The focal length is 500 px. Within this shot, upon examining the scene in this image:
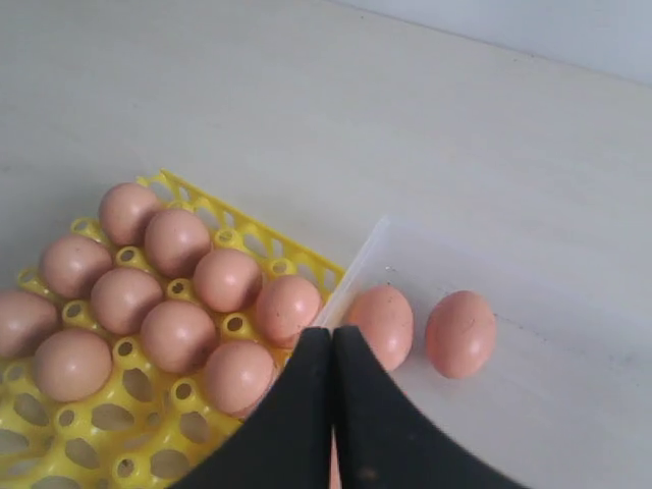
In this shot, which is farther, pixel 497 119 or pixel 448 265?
pixel 497 119

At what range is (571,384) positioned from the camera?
12.93 inches

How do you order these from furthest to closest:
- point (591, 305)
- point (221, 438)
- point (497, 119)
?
point (497, 119) > point (591, 305) > point (221, 438)

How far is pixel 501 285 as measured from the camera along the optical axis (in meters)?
0.368

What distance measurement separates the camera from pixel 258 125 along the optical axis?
47.1 cm

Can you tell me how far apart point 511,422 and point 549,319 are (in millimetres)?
78

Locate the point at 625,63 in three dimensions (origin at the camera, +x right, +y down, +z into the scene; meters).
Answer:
(0.275, -0.148, 0.464)

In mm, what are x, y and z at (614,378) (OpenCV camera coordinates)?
(188, 100, 329)

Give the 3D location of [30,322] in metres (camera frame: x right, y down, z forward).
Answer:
(-0.180, 0.060, 0.310)

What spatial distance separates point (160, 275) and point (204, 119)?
0.191 metres

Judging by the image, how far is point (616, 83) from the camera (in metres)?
0.472

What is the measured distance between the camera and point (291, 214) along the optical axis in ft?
1.362

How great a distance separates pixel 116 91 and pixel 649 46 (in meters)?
0.497

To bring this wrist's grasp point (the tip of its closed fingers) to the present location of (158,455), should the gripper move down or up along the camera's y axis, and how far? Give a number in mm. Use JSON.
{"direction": "down", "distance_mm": 100}

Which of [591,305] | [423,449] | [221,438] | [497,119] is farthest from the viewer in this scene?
[497,119]

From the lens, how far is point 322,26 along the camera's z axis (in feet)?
1.780

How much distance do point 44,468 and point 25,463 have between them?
0.026 m

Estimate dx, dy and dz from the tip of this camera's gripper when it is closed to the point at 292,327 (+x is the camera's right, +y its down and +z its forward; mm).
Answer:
(-20, 28, 179)

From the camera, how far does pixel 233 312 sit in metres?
0.323

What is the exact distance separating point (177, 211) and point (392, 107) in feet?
0.777

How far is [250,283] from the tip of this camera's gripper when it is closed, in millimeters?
203

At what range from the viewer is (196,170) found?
0.446 meters

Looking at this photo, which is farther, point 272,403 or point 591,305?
point 591,305

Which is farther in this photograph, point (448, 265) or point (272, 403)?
point (448, 265)

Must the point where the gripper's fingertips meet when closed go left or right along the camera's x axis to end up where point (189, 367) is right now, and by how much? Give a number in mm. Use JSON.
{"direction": "left", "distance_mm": 82}

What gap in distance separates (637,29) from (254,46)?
35.7 cm

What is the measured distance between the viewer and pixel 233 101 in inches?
19.32
